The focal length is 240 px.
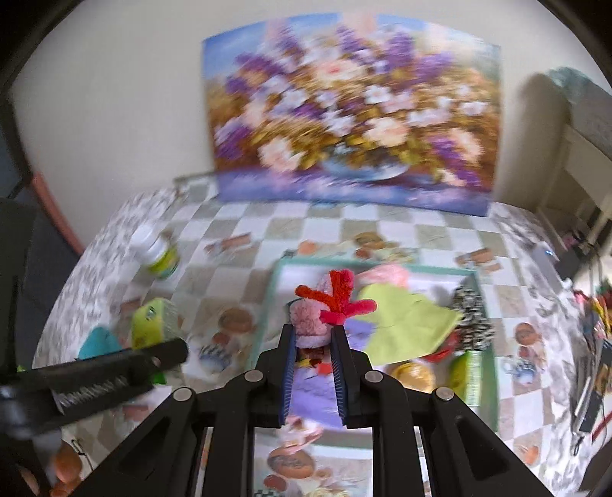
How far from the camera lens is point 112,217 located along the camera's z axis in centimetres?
56.2

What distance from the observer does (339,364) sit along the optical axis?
0.297 ft

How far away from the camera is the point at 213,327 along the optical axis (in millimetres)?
305

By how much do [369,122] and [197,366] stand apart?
470 mm

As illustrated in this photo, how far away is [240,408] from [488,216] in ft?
1.794

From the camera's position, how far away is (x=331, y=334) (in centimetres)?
11.6

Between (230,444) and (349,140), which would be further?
(349,140)

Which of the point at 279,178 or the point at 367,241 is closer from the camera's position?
the point at 367,241

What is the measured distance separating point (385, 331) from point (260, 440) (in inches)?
7.26

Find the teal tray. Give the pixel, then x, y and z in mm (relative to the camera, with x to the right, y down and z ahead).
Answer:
(488,367), at (220, 121, 209)

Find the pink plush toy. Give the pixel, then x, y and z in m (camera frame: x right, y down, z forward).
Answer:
[311, 320], at (0.001, 0.026, 0.117)

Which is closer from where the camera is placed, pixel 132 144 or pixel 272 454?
pixel 272 454

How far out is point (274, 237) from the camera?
0.402 meters

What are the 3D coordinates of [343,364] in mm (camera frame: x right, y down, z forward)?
(13, 38, 87)

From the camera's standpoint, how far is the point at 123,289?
364 millimetres

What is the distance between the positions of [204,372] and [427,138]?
0.516m

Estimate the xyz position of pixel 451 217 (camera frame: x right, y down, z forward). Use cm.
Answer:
(27.7, -10.2, 39.4)

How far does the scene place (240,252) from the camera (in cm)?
38.9

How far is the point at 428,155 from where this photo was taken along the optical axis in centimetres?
35.5
